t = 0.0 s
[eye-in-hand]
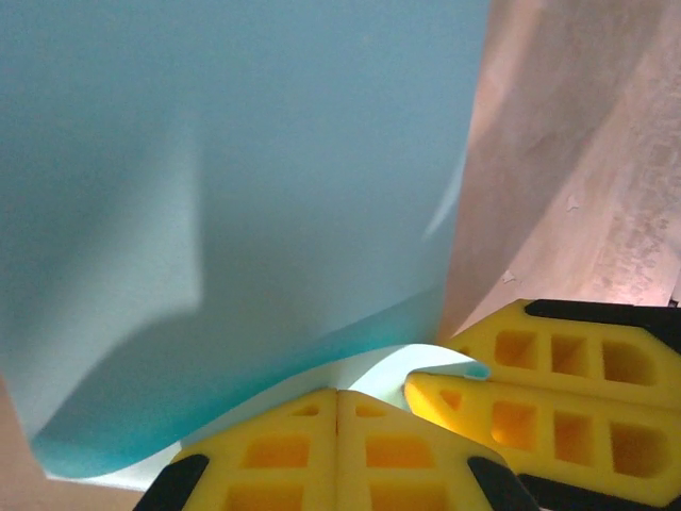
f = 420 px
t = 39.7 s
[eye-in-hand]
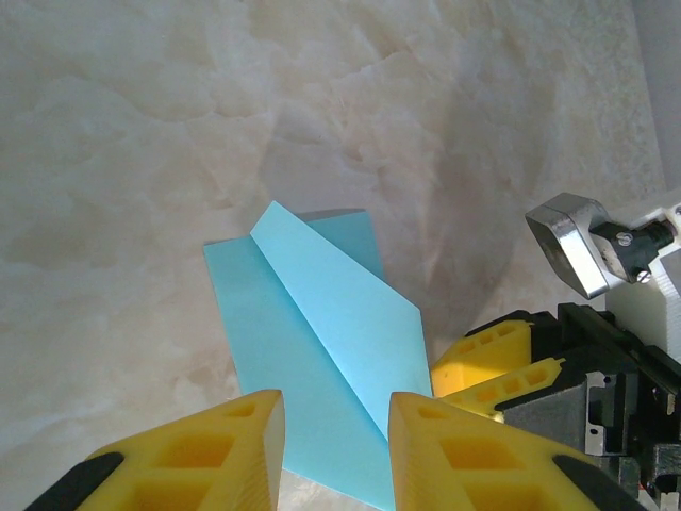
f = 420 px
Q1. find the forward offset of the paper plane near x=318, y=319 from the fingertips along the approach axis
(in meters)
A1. 0.098 m

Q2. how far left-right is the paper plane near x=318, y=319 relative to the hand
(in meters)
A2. left by 0.009 m

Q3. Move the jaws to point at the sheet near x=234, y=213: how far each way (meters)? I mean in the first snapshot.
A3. left by 0.017 m; up by 0.049 m

